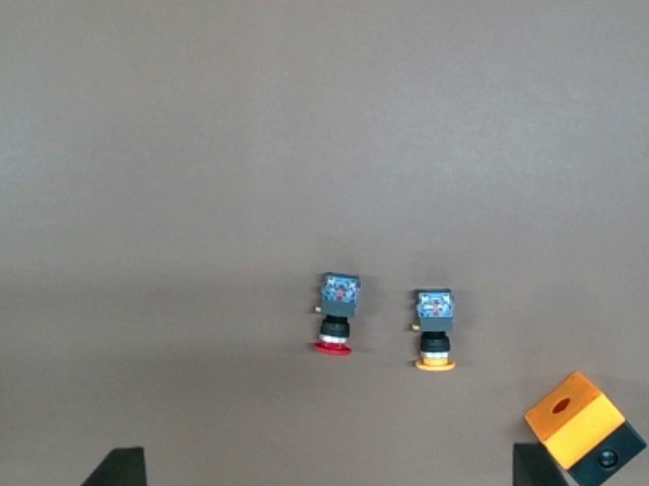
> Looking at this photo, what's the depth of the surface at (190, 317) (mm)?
The camera is 640 mm from the surface at (190, 317).
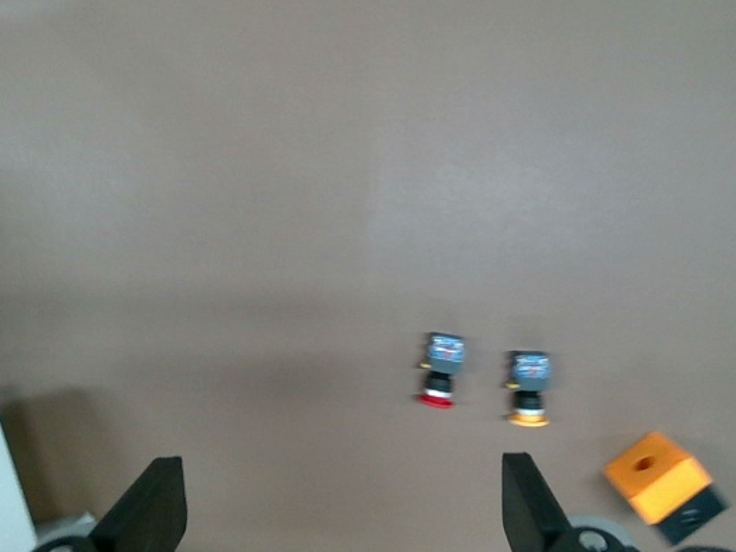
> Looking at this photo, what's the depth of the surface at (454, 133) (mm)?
The camera is 579 mm from the surface at (454, 133).
